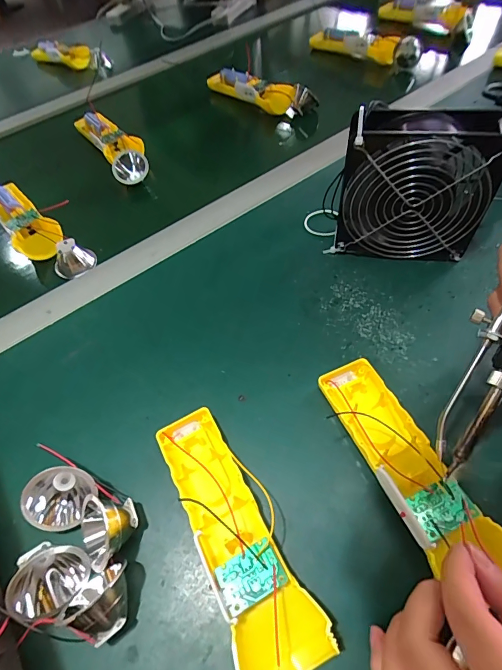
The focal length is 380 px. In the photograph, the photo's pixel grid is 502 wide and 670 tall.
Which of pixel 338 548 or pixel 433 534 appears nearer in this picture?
pixel 433 534

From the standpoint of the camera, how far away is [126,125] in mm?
1063

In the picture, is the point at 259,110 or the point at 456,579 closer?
the point at 456,579

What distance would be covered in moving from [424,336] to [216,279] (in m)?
0.198

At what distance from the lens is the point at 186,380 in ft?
1.064

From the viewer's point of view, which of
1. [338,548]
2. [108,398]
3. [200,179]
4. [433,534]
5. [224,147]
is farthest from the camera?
[200,179]

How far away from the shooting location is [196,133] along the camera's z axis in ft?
3.313

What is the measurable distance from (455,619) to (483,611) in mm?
13

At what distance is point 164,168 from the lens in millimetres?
1153

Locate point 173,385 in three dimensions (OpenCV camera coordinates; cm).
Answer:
(-6.6, 4.3, 32.5)

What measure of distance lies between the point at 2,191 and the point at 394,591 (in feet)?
1.874

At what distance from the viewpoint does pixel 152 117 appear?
39.93 inches

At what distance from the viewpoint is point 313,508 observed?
0.260 metres

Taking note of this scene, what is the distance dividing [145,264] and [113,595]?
29.6cm

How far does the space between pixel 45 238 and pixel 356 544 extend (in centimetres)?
41.9

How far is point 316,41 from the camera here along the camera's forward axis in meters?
0.673

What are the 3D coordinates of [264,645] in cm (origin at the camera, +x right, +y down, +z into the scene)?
(0.7, 17.3, 21.1)

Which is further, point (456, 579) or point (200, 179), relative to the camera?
point (200, 179)

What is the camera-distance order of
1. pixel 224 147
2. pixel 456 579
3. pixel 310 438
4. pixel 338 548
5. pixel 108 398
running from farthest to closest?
pixel 224 147 > pixel 108 398 > pixel 310 438 > pixel 338 548 > pixel 456 579

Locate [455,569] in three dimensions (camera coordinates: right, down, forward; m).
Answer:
(0.099, 0.113, 0.183)

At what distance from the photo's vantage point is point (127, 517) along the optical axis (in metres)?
0.249

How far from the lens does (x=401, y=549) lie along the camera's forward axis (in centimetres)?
24.0

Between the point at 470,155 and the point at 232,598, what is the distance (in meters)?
0.339
